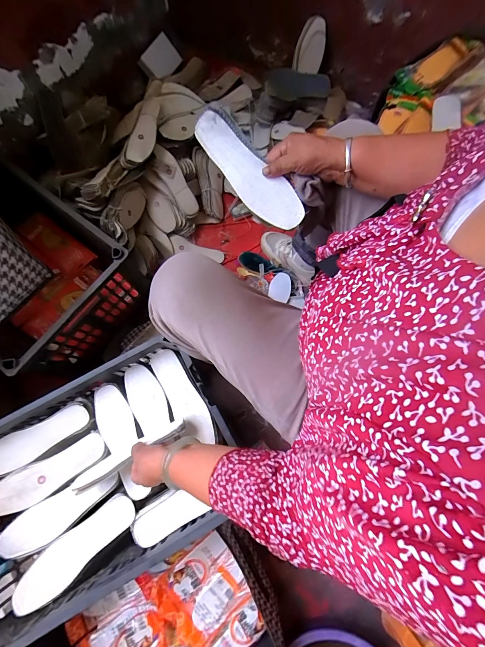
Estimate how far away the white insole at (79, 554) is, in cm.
52.0
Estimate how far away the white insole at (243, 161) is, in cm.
45.5
